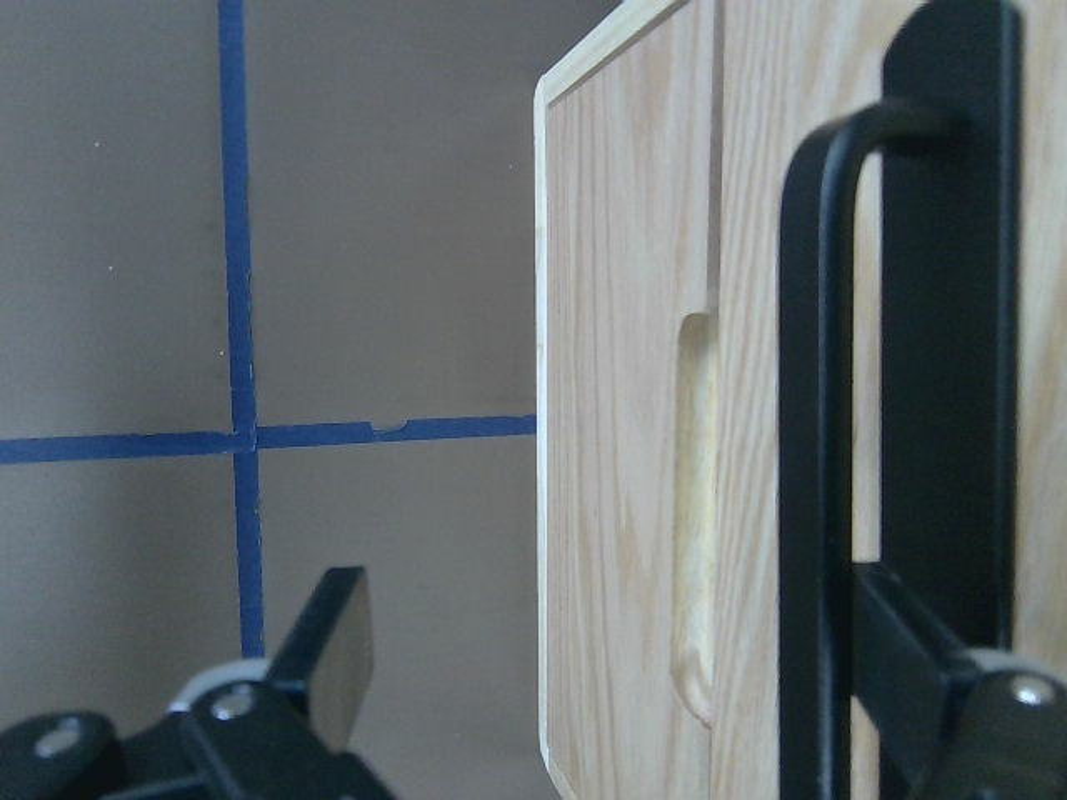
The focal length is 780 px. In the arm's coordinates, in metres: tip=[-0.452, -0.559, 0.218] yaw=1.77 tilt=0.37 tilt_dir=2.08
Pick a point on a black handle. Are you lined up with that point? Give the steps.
Black handle: at (816, 415)
Going straight down, the gripper lands at: (422, 441)
Error right in the image ≈ 0.029 m
Error up in the image ≈ 0.037 m
Image right, in the arm's axes = (cos(yaw), sin(yaw)) = (cos(1.77), sin(1.77)) = (-0.198, 0.980)
Image up, in the arm's axes = (-sin(yaw), cos(yaw)) = (-0.980, -0.198)
Move = error right × image right + error up × image up = 0.029 × (-0.198, 0.980) + 0.037 × (-0.980, -0.198) = (-0.042, 0.021) m
Goal = tip + move = (-0.452, -0.559) + (-0.042, 0.021) = (-0.494, -0.538) m
Length of the move = √((-0.042)² + 0.021²) = 0.047 m
Lined up (within 0.02 m)? 0.047 ≥ 0.02, so no
